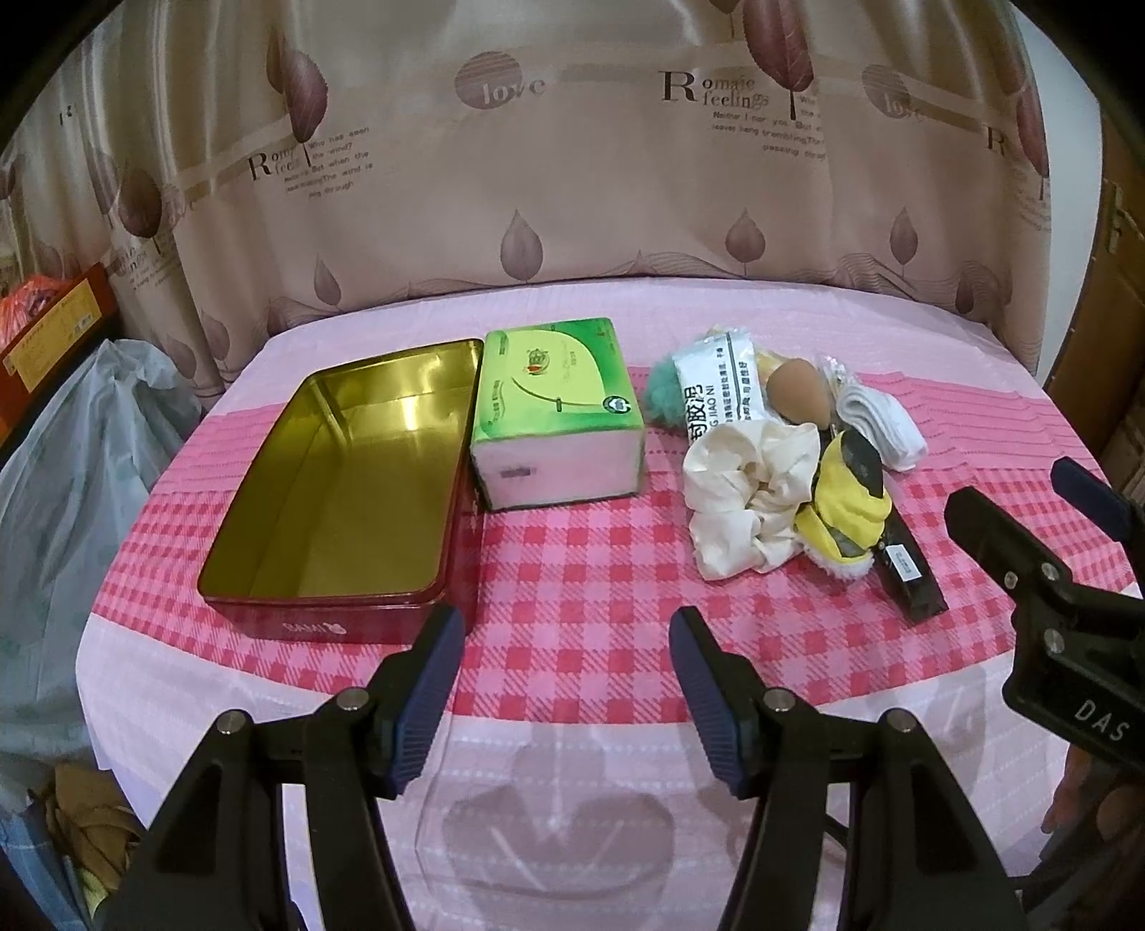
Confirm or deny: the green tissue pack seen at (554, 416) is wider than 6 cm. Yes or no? Yes.
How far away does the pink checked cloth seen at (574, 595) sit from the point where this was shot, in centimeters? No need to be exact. About 23 cm.
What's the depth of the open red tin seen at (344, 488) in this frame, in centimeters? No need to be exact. About 31 cm.
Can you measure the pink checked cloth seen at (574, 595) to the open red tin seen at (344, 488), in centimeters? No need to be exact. About 20 cm.
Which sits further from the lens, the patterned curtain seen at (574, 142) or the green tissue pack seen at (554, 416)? The patterned curtain.
